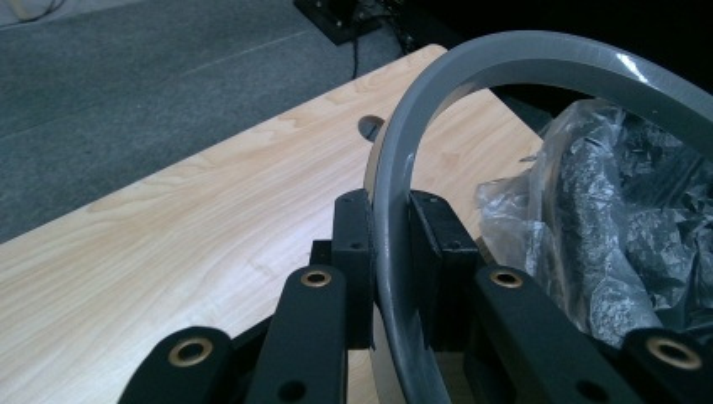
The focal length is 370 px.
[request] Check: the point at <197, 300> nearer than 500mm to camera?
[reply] Yes.
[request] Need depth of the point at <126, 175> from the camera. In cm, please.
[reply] I'd say 105cm.
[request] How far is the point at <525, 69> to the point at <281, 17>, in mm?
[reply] Straight line: 1599mm.
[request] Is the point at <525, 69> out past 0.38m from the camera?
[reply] No.
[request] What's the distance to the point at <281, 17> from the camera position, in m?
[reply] Somewhere near 1.54m.
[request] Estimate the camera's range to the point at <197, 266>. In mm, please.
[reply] Around 364mm.
